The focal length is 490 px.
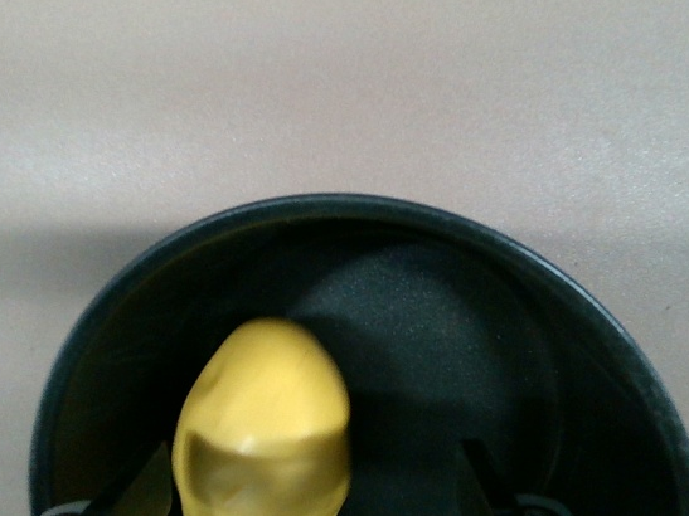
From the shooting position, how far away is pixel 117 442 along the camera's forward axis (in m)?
0.16

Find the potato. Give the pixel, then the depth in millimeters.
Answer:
(262, 444), 145 millimeters

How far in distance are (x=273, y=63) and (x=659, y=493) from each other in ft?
0.62

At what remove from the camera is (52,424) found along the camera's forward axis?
127 mm

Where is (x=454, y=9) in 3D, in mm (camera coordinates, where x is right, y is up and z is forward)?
(41, 93, 184)

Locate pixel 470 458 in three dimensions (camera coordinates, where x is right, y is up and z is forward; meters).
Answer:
(0.035, -0.055, 0.132)

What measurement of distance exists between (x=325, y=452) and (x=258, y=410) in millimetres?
25

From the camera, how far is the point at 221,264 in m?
0.17

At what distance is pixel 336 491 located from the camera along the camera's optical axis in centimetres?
15.4

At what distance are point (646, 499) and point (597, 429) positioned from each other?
0.124 feet

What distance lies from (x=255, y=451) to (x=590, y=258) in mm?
138

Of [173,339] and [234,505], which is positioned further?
[173,339]

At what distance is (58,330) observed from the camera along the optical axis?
0.730ft

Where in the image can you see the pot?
[593,345]

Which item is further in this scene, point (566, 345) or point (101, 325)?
point (566, 345)

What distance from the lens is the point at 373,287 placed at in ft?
0.63

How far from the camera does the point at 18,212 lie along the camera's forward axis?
220mm

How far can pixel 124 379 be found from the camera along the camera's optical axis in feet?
0.51

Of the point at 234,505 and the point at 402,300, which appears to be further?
the point at 402,300
